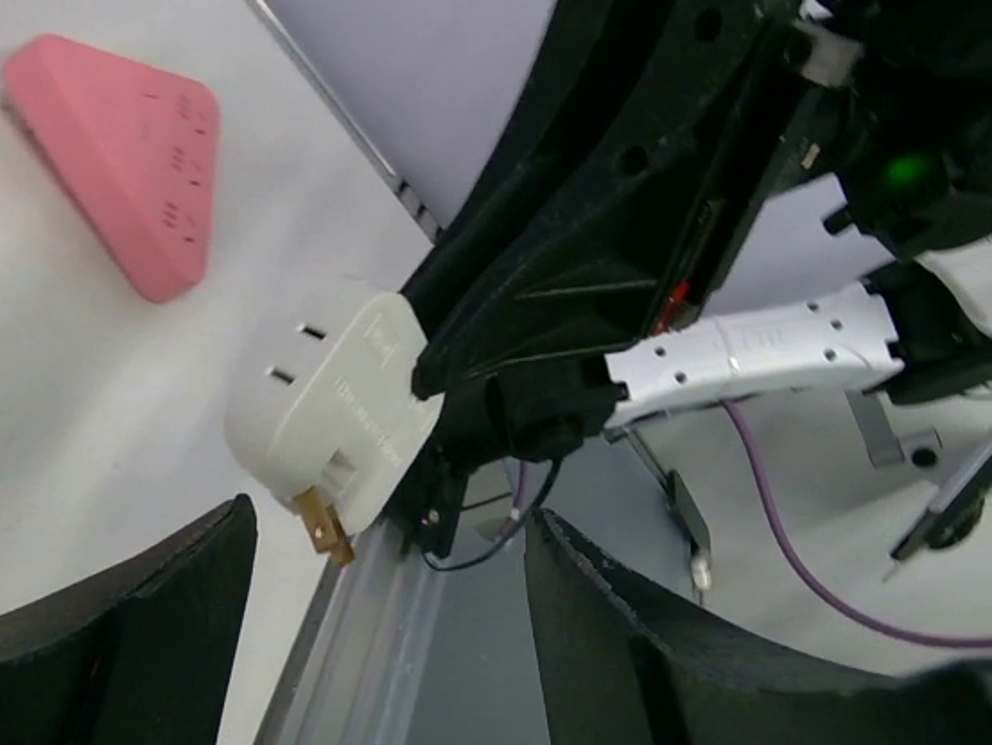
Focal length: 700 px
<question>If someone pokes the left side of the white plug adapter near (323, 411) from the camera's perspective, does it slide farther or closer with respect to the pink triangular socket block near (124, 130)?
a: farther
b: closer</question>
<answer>a</answer>
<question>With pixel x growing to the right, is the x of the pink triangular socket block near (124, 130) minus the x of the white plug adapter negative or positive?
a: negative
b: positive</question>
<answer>a</answer>
